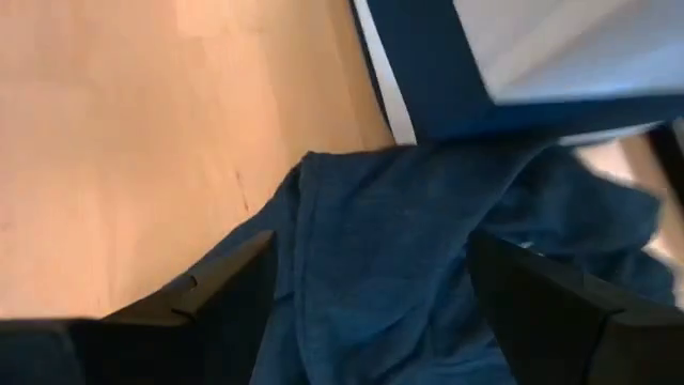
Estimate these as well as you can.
Seen from the camera, the garment at (373, 266) lies at a depth of 14.6cm.
Looking through the camera, the spot at (37, 86) is about 17.0cm away.
From where the picture was taken, the spot at (586, 137) is about 20.9cm away.
Compared with the spot at (651, 49), the spot at (30, 54) is farther from the lens by 6.9cm.
Judging by eye, the spot at (594, 110) is 15.6cm from the camera.
The spot at (499, 234) sits 15.9cm from the camera.
From the lens, the spot at (278, 105) is about 20.0cm away.
